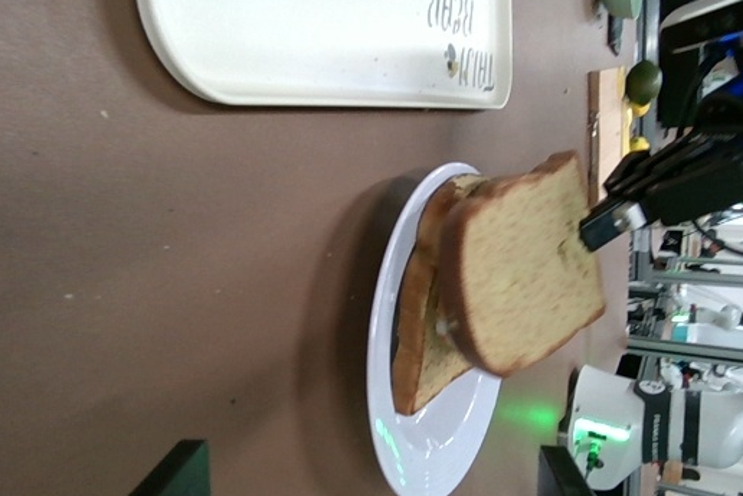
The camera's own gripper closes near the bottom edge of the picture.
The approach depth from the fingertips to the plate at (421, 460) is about eighteen centimetres.
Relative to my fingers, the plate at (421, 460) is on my right.
